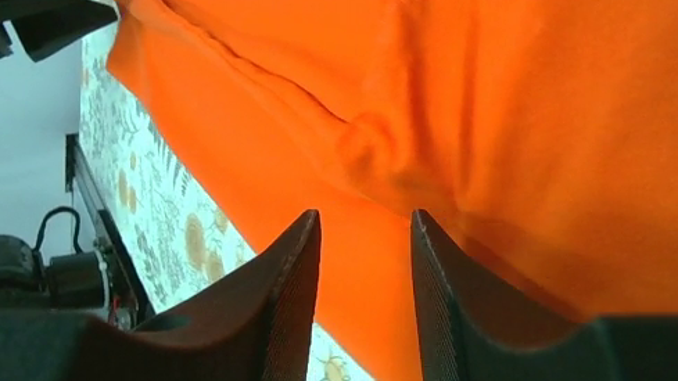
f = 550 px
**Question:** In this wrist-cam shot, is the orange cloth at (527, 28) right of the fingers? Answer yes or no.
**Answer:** yes

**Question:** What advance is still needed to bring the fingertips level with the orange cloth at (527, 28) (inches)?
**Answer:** 1.3

